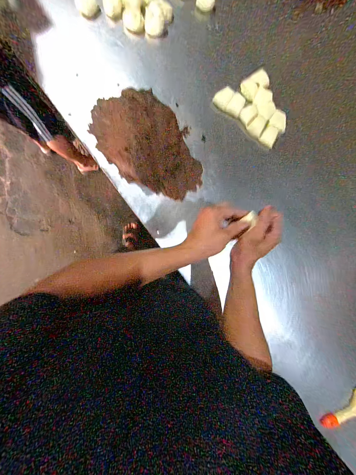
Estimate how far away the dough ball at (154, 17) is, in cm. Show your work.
Edges: (154, 1), (154, 38)
True span ≈ 10.8 cm
Apparent span = 38 − 1 = 37 px
Focal length ≈ 200 px
Depth = focal length × true span / apparent span = 200 × 10.8 / 37 = 58.4 cm
